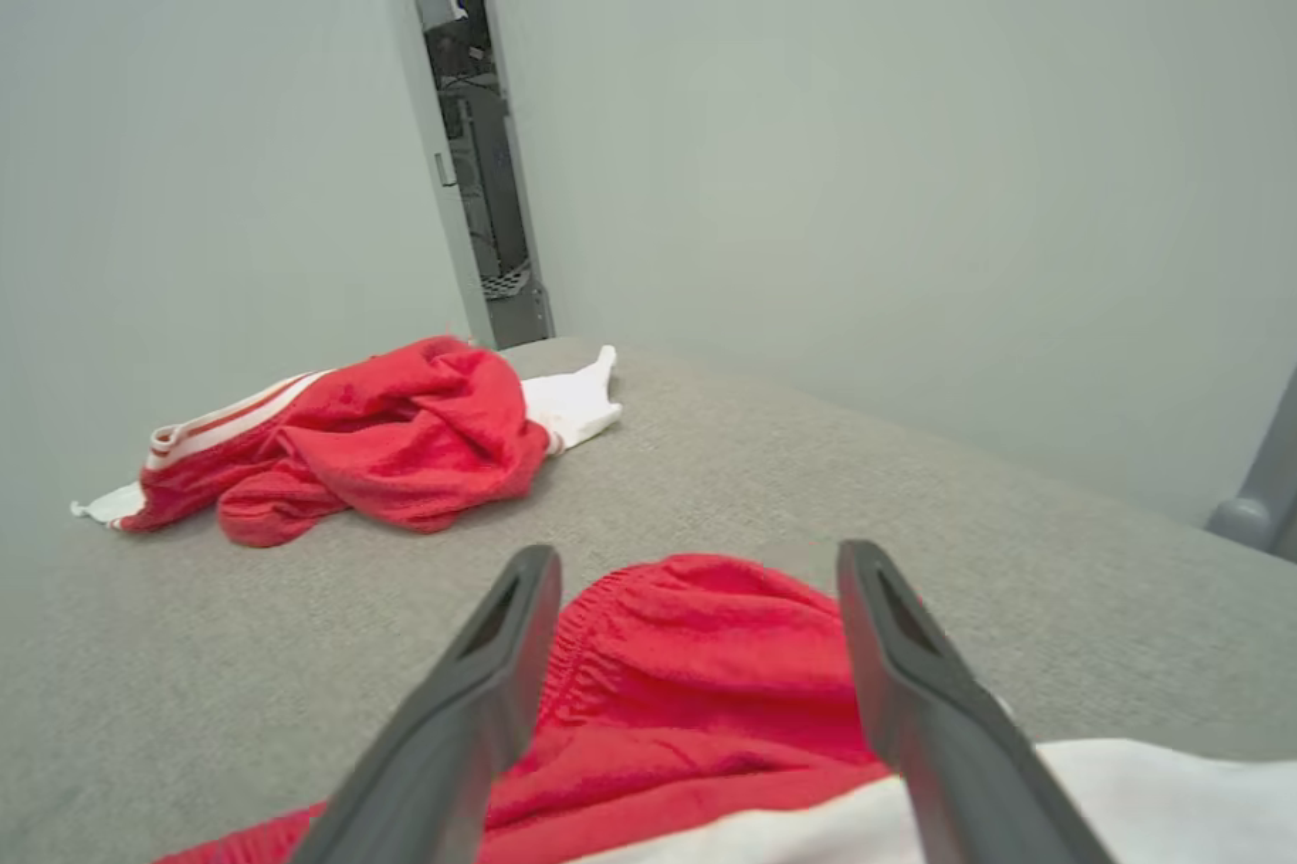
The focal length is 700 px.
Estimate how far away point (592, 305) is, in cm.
106.2
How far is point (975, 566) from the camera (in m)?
0.29
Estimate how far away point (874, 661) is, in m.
0.09
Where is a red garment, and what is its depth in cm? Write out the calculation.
Location: (398, 437)
Opposite edges: (115, 527), (524, 408)
Size in the image = √((524 - 115)² + (527 - 408)²) = 426 px
Physical size ≈ 23.0 cm
Distance = focal length × physical size / size in the image = 700 × 23.0 / 426 = 37.8 cm
